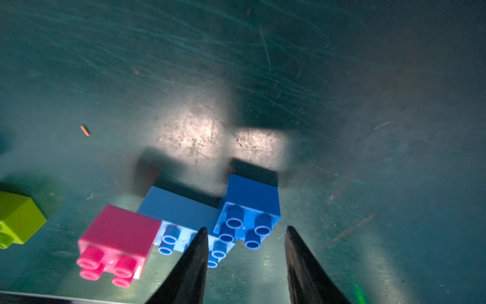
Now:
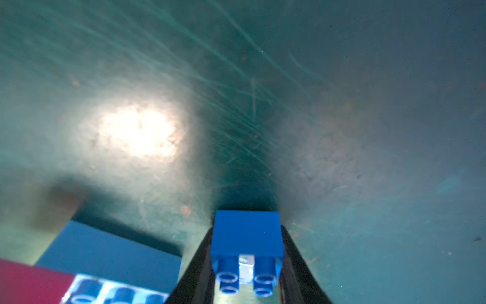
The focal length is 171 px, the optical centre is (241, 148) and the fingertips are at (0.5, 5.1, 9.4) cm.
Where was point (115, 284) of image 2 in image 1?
[188, 230]
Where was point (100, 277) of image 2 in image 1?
[177, 223]
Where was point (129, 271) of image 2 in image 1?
[194, 220]
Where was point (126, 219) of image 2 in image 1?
[188, 182]
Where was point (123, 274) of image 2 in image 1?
[190, 222]
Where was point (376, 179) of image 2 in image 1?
[428, 108]
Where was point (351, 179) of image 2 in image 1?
[393, 113]
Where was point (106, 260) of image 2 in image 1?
[178, 213]
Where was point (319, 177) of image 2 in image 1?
[353, 118]
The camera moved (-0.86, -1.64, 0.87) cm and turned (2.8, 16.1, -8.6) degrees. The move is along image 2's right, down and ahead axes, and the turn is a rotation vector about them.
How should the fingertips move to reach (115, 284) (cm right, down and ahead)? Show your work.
Match in image 1: (188, 230)
Lens distortion: small
Without the rotation = (188, 230) rotated by (-2.8, -16.1, 8.6) degrees = (111, 240)
Disparity in y = 240 - 284 = -44 px
Pixels from centre = 240 - 148 = 92 px
Depth = (focal length * move down - pixels from centre * move ahead) / disparity = (171 * (-1.64) - 92 * 0.87) / (-44) = (-280.44 - 80.04) / (-44) = -360.48 / (-44) = 8.2 cm
Right of the camera ≈ -6.1 cm
Down from the camera ≈ 6.1 cm
From the fingertips = (right, down, depth) - fingertips = (-6.1, 6.1, 8.2) - (0.5, 5.1, 9.4) = (-6.6, 1.0, -1.2) cm
Between the fingers? no
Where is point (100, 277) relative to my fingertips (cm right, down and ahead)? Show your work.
Match in image 1: (177, 223)
Lens distortion: small
Without the rotation = (177, 223) rotated by (-2.8, -16.1, 8.6) degrees = (97, 231)
Disparity in y = 231 - 277 = -46 px
Pixels from centre = 231 - 148 = 83 px
Depth = (focal length * move down - pixels from centre * move ahead) / disparity = (171 * (-1.64) - 83 * 0.87) / (-46) = (-280.44 - 72.21) / (-46) = -352.65 / (-46) = 7.7 cm
Right of the camera ≈ -6.4 cm
Down from the camera ≈ 5.4 cm
From the fingertips = (right, down, depth) - fingertips = (-6.4, 5.4, 7.7) - (0.5, 5.1, 9.4) = (-6.9, 0.3, -1.7) cm
Between the fingers? no
